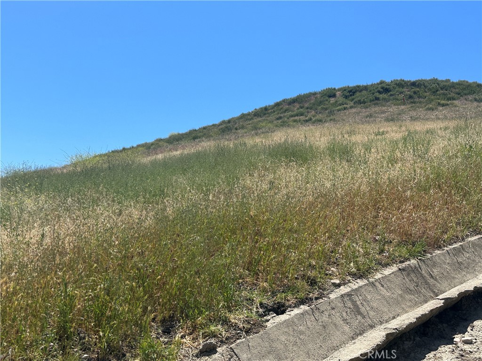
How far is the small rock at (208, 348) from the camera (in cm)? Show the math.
Edges: (198, 349), (218, 346)
Actual span ≈ 16.1 cm
Span in the image = sqrt((218 - 198)^2 + (349 - 346)^2) = 20 px
Focal length ≈ 380 px
Depth = focal length * actual span / span in the image = 380 * 16.1 / 20 = 305.9 cm
